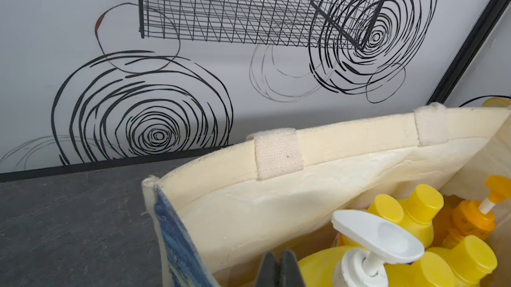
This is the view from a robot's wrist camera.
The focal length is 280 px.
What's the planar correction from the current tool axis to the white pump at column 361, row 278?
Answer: Right: 6 cm / down: 9 cm.
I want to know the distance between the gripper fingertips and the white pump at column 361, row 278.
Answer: 12 cm.
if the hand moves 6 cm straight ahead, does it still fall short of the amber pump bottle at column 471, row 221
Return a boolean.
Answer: True
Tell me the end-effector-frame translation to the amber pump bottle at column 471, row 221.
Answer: Right: 20 cm / down: 14 cm / forward: 14 cm.
